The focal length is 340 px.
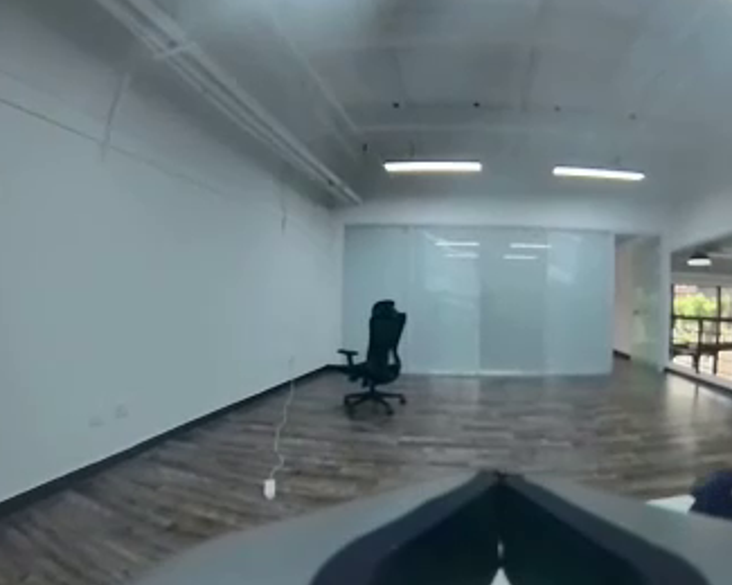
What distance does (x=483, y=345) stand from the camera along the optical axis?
4468 mm

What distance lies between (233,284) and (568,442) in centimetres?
325.2

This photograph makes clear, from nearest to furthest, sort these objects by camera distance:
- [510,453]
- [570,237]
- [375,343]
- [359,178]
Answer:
[510,453] → [375,343] → [570,237] → [359,178]

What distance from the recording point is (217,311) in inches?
126.31

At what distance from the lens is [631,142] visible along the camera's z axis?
3422 millimetres

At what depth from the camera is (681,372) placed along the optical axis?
3297 millimetres

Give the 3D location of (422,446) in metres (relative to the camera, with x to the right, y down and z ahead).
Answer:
(0.365, 1.137, 2.361)

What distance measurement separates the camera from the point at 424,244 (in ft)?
15.810

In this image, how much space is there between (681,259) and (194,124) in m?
5.848

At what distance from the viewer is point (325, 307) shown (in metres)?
4.932

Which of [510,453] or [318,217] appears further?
[318,217]

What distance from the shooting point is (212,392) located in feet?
10.160

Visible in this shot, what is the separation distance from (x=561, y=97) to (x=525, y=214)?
1691mm

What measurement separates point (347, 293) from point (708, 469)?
4.648m

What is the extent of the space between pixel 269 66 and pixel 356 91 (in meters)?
1.020

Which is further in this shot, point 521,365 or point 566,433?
point 521,365

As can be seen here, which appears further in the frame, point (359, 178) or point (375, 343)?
point (359, 178)

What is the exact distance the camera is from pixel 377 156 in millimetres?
5059

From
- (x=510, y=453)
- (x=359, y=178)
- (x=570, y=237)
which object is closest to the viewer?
(x=510, y=453)

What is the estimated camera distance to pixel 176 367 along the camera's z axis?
8.988ft

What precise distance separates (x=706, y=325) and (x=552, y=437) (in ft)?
10.948

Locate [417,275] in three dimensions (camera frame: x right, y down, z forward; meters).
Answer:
(0.713, -0.243, 4.816)

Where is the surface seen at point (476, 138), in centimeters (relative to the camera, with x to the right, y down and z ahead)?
(136.5, -211.0, 423.6)
